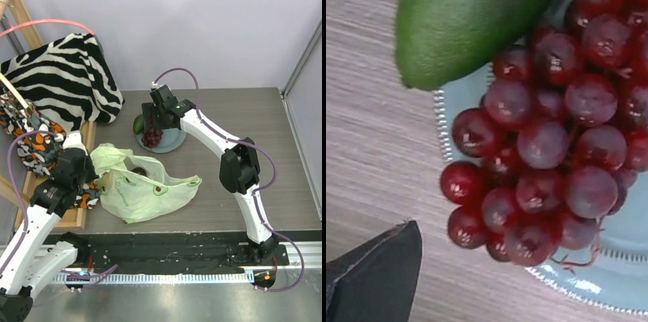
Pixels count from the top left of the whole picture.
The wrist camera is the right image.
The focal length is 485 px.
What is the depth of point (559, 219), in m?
0.197
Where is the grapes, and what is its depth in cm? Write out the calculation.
Position in the image: (576, 95)
Endpoints: (571, 81), (609, 119)
Size in pixels = √((609 − 571)² + (119 − 81)²) = 54 px
Physical size ≈ 2.1 cm
Depth = focal length × physical size ÷ size in pixels = 485 × 2.1 ÷ 54 = 18.9 cm
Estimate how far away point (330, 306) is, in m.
0.089
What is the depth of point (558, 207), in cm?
19.7
